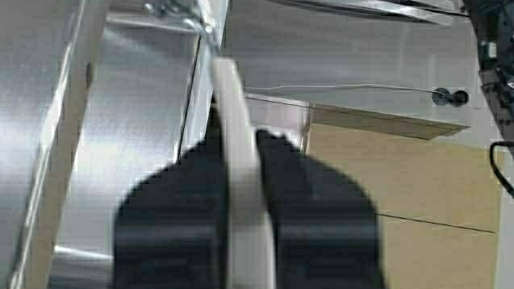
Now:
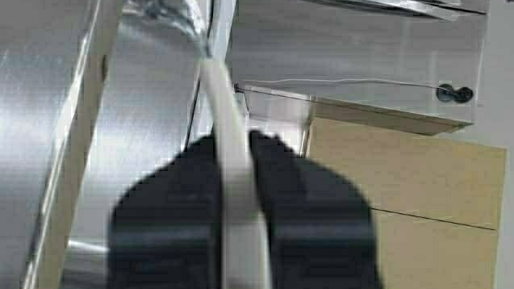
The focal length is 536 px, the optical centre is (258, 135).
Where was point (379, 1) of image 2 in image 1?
[376, 7]
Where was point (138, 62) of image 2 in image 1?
[131, 70]
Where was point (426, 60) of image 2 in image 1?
[422, 65]
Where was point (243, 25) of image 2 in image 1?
[239, 33]
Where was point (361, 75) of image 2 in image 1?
[358, 80]
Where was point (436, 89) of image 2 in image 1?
[432, 93]
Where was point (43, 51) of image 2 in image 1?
[29, 58]
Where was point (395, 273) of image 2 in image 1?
[396, 277]
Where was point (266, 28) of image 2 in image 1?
[263, 36]
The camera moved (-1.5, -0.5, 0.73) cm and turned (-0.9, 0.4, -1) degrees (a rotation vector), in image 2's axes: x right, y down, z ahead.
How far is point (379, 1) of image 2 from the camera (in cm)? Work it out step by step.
Match in image 1: (376, 7)
Lens distortion: small
Without the rotation = (376, 7) rotated by (0.9, -0.4, 1) degrees = (375, 0)
Shift in x = 375 − 379 = -4 px, too small to triangulate
Depth ≈ 136.6 cm
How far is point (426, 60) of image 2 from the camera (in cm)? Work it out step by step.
Match in image 1: (422, 65)
Lens distortion: small
Without the rotation = (422, 65) rotated by (0.9, -0.4, 1) degrees = (420, 59)
Shift in x = 420 − 426 = -6 px, too small to triangulate
Depth ≈ 134.6 cm
